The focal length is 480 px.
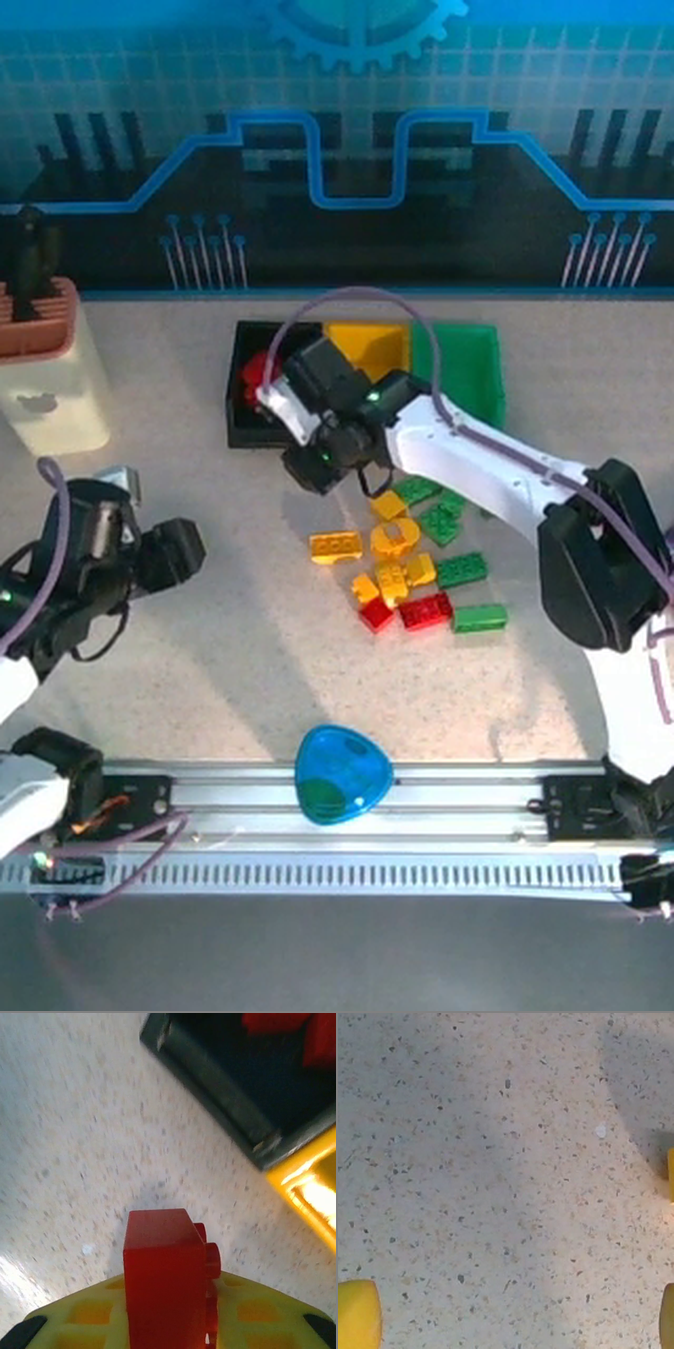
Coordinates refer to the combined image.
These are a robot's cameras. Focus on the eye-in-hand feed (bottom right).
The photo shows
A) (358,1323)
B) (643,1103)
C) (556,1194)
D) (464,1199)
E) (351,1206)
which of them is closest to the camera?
(358,1323)

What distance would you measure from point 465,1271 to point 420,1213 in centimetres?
3.6

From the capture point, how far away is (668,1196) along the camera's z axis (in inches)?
11.54

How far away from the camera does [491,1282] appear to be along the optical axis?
0.245 meters

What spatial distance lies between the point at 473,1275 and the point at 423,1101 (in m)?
0.091

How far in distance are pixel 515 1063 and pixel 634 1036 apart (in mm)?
88

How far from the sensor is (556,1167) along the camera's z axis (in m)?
0.266

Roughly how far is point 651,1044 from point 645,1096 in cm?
3.7

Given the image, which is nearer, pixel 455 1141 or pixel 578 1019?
pixel 455 1141

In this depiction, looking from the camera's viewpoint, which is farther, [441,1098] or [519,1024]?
[519,1024]

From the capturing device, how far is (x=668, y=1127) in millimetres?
299

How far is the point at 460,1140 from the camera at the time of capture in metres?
0.246

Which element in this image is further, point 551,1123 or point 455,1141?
point 551,1123

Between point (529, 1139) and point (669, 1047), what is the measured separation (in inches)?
4.92

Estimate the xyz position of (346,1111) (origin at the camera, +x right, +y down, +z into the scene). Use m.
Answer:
(-0.076, -0.033, 0.226)

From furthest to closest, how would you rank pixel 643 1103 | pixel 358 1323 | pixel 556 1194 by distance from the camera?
pixel 643 1103 > pixel 556 1194 > pixel 358 1323

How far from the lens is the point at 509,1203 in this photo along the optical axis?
0.253 meters

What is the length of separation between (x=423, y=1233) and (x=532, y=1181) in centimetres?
6.5

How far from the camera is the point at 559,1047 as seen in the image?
0.275 meters

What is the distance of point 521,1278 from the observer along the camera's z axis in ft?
0.827

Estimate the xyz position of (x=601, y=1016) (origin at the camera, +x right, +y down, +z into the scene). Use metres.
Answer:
(0.060, -0.103, 0.288)

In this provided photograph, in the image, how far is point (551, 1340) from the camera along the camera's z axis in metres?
0.255

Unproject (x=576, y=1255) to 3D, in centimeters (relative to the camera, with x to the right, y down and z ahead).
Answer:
(3.9, 4.0, 26.5)
